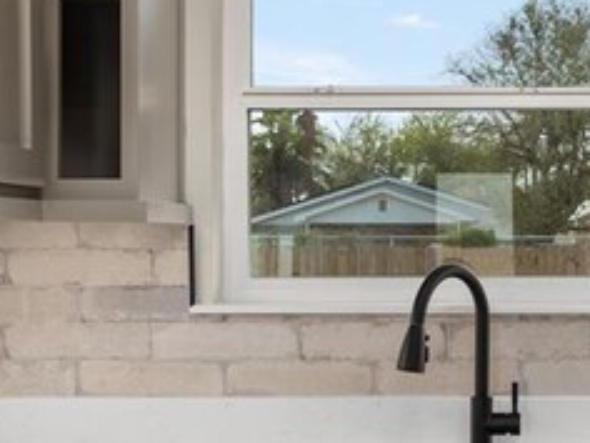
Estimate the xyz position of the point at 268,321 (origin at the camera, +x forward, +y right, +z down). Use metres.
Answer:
(2.29, -0.05, 0.21)

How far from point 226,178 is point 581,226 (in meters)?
0.79

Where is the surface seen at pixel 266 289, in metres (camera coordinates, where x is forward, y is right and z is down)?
(2.39, -0.06, 0.15)

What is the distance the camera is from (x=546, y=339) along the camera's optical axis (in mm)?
2191

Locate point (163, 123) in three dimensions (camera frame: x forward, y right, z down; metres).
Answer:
(2.22, -0.25, -0.19)

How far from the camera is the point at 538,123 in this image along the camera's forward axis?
231 cm

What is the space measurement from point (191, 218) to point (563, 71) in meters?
0.86

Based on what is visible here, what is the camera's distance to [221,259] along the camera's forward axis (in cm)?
240

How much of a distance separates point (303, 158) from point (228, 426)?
0.60 metres

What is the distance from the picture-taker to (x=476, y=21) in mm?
2357

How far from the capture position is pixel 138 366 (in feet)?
7.66

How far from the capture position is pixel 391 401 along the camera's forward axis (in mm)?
2225

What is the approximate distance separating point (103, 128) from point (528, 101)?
89cm

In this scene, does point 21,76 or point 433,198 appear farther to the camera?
point 433,198

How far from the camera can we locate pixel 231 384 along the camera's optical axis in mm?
2303

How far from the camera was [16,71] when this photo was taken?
6.47 feet

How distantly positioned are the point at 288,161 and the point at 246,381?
488mm

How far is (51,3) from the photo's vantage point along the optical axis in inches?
81.7

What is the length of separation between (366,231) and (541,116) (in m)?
0.46
